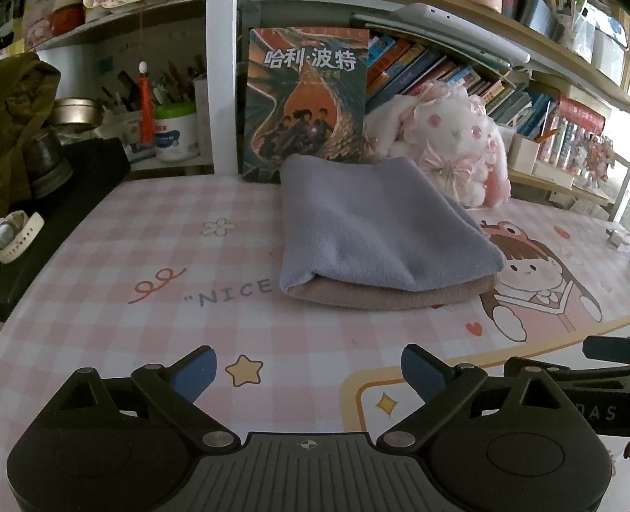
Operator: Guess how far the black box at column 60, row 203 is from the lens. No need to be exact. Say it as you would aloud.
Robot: Thirty centimetres.
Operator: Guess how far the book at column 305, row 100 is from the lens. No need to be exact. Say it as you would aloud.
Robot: Thirty-eight centimetres.
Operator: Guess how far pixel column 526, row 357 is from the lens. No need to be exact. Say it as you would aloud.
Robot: Twenty-one centimetres.
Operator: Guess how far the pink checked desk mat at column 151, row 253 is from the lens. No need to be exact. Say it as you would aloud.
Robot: Twenty-nine centimetres.
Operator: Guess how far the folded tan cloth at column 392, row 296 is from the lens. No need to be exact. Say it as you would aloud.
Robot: Twenty-four centimetres.
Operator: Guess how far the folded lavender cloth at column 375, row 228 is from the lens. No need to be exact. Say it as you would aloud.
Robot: Twenty-five centimetres.
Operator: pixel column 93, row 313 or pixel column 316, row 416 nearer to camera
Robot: Pixel column 316, row 416.
